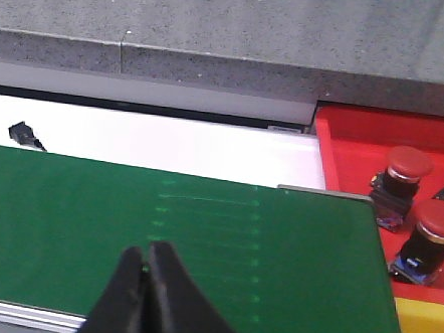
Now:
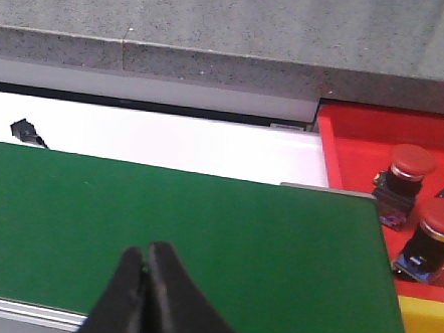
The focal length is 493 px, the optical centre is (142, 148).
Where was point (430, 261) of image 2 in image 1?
[427, 262]
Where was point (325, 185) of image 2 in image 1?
[322, 187]
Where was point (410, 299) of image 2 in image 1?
[407, 301]
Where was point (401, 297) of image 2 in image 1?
[397, 299]
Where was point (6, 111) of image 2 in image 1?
[4, 114]
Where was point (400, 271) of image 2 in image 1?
[397, 272]
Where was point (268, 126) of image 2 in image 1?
[266, 128]
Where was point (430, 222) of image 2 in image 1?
[426, 224]
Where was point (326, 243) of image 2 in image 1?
[323, 246]
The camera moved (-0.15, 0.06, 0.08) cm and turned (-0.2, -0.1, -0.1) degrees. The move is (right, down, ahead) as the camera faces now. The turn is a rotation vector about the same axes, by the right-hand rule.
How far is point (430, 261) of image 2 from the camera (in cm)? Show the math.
Same point in image 1: (427, 262)
Lens distortion: small
Corrected for the turn = (427, 262) rotated by (0.2, 0.1, 0.1) degrees = (428, 261)
Disparity in x = 428 − 430 = -2 px, too small to triangulate
Estimated depth ≈ 39.5 cm
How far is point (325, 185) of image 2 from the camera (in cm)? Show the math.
Same point in image 1: (322, 187)
Lens distortion: small
Corrected for the turn = (322, 187) rotated by (0.2, 0.1, 0.1) degrees = (323, 186)
Disparity in x = 323 − 325 = -2 px, too small to triangulate
Estimated depth ≈ 51.2 cm
